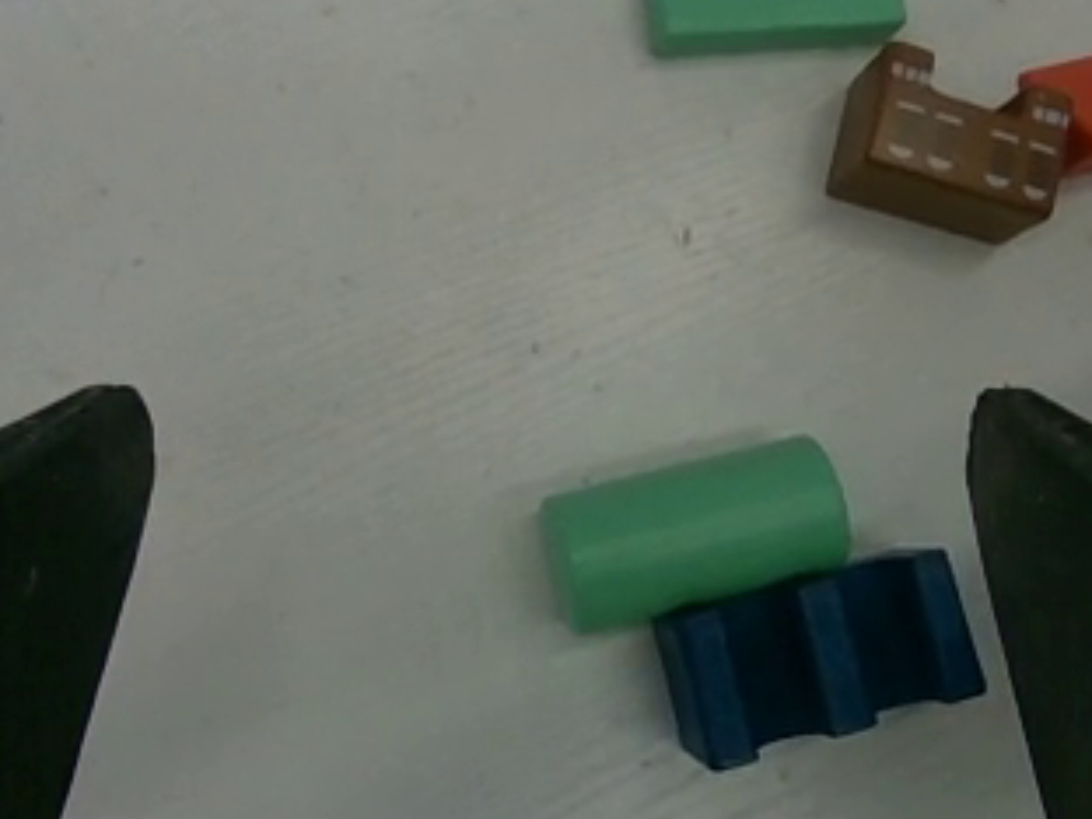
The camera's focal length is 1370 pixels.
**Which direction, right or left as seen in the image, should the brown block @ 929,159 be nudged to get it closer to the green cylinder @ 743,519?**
left

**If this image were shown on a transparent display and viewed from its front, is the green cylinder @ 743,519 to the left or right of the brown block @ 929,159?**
left

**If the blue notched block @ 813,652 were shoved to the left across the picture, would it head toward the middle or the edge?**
the middle

